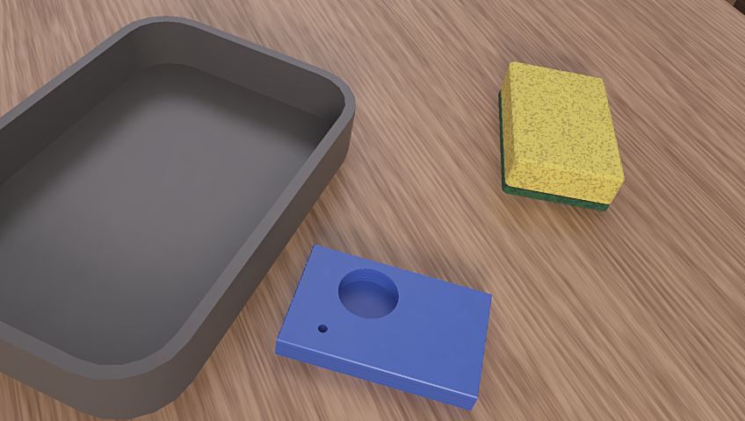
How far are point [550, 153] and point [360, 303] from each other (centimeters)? Roughly 15.8 centimetres
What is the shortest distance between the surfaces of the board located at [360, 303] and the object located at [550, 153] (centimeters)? Roughly 9.4 centimetres
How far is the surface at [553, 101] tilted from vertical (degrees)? Roughly 90 degrees
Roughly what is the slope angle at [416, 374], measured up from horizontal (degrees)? Roughly 1 degree
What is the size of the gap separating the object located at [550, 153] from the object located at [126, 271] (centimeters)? Roughly 10.2 centimetres
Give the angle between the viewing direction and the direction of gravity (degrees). Roughly 44 degrees
